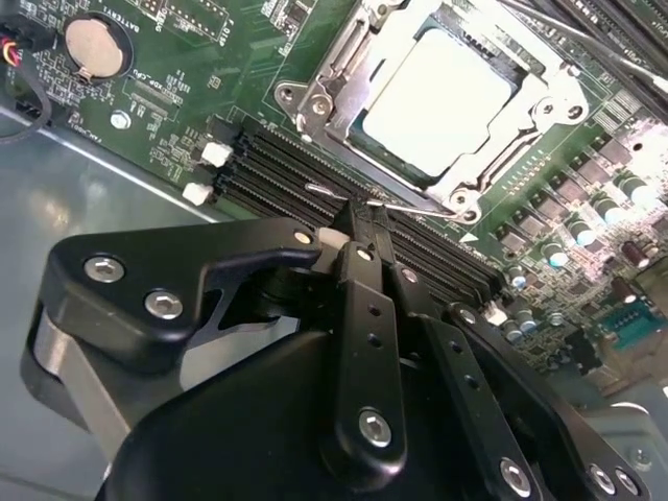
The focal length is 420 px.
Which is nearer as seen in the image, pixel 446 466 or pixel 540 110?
pixel 446 466

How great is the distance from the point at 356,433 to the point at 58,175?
162 mm

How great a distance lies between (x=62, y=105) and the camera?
6.49 inches

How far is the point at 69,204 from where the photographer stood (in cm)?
17.1

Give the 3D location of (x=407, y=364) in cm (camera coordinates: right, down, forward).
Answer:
(1.7, 2.6, 9.2)

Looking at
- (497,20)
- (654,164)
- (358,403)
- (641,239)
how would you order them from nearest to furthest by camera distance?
(358,403) → (497,20) → (654,164) → (641,239)

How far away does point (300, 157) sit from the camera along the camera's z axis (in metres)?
0.167

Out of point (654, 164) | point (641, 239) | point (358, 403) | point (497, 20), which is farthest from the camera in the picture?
point (641, 239)

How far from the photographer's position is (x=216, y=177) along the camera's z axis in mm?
164

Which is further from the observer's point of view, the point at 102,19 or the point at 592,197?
the point at 592,197

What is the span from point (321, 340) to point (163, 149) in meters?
0.128

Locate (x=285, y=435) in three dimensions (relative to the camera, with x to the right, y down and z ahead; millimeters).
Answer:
(-7, 28, 63)

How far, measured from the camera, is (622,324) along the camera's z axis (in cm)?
21.0

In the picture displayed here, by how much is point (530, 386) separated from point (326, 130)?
0.367ft

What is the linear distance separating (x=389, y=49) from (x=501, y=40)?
0.126 ft

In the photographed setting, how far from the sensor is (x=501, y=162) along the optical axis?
164 mm

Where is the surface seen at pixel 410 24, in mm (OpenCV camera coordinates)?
(26, -74, 135)

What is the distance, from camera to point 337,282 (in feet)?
0.345

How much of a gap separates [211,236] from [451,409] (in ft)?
0.201

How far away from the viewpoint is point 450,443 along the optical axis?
73 mm

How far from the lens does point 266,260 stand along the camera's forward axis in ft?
0.322

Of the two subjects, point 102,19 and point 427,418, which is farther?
point 102,19

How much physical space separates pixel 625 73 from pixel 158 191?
0.186 metres
